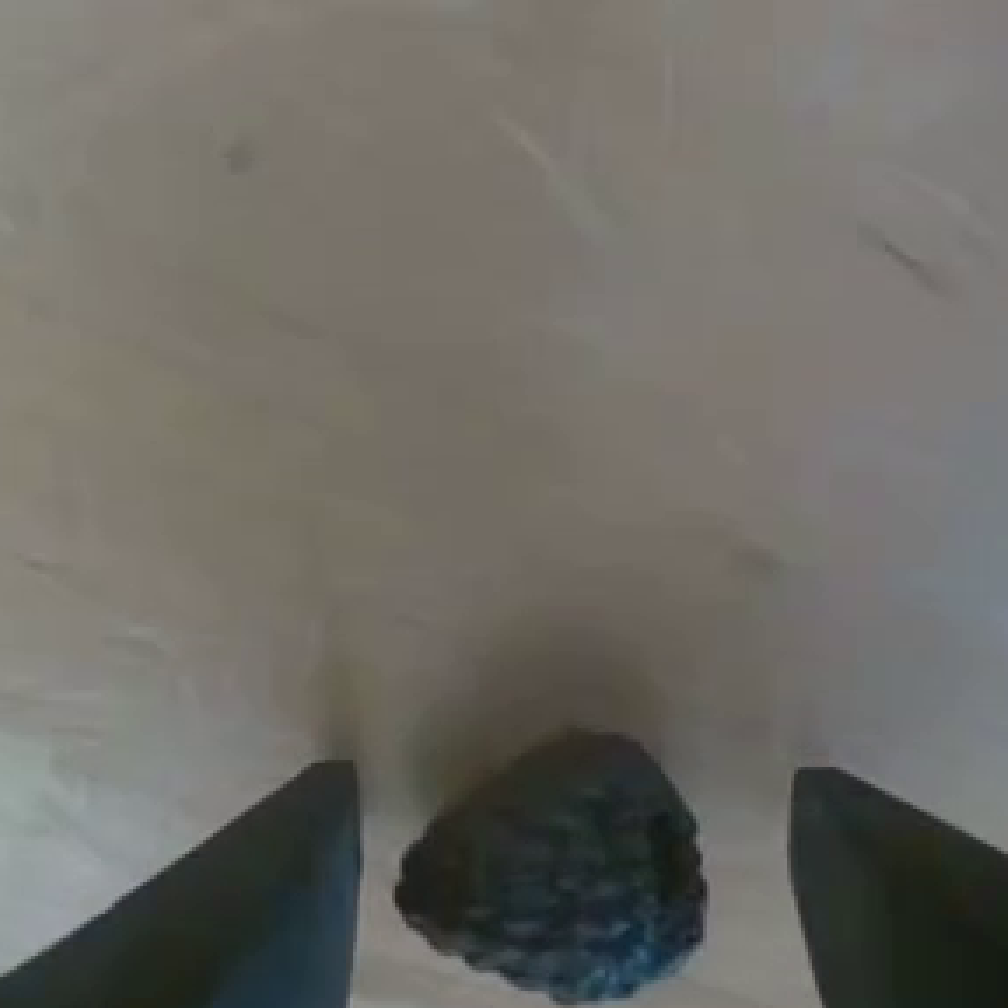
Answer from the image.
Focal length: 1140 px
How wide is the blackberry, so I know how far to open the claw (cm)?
2.5 centimetres
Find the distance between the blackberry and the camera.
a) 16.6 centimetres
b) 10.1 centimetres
b
